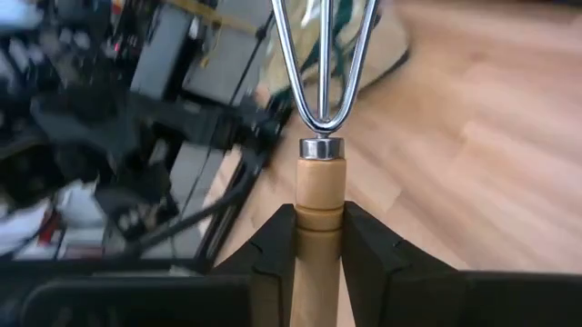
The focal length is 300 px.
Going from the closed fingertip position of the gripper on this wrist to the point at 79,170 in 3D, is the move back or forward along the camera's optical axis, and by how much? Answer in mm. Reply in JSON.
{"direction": "forward", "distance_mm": 125}

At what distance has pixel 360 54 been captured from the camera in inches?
4.36

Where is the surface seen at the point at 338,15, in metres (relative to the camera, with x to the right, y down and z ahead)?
(0.062, -0.182, 0.356)

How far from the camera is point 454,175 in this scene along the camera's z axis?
1.158 ft

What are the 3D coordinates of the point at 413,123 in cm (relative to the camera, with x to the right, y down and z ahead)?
(17.4, -5.9, 40.7)

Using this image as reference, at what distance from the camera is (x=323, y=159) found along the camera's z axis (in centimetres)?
9.5

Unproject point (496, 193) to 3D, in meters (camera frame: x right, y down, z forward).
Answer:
(0.226, 0.031, 0.316)

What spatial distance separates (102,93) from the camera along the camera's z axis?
8.24 inches

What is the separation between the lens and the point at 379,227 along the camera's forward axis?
83 mm

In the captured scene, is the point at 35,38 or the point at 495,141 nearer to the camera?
the point at 35,38

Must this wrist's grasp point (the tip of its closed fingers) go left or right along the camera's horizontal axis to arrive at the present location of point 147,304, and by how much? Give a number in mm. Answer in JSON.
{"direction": "left", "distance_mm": 27}

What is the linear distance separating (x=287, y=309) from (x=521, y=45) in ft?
1.300

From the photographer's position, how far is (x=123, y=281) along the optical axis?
3.4 cm

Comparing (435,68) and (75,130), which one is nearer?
(75,130)

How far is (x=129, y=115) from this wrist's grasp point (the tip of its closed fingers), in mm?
170

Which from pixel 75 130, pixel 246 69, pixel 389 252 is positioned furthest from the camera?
pixel 246 69

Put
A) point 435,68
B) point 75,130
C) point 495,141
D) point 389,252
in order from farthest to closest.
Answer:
point 435,68 > point 495,141 > point 75,130 > point 389,252

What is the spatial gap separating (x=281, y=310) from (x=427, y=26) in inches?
18.35

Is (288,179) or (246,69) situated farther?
(246,69)

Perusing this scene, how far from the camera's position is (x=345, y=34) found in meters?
0.364

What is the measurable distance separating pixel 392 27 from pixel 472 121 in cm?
15.9

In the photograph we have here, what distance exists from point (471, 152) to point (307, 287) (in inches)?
12.80

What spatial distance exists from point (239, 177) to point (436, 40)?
494mm

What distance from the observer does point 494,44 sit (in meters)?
0.345

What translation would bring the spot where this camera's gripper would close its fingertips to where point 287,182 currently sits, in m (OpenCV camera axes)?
(-0.011, 0.016, 0.486)

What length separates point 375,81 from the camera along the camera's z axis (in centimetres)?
47.2

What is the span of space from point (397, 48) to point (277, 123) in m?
0.290
